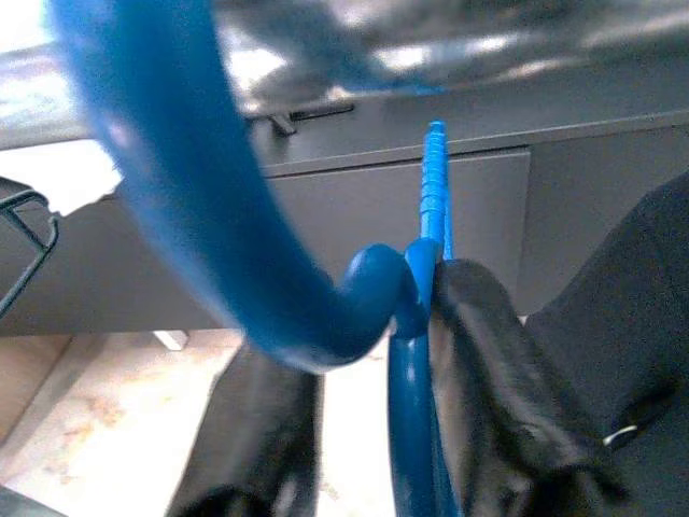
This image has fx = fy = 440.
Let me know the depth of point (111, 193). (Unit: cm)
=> 56.9 centimetres.
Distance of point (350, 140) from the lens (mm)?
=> 528 millimetres.
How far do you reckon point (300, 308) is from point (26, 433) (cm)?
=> 128.9 centimetres.
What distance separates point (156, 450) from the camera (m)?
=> 0.916 metres.
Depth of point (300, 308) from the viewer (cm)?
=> 5.6 centimetres.
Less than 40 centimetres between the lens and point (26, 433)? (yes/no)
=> No.
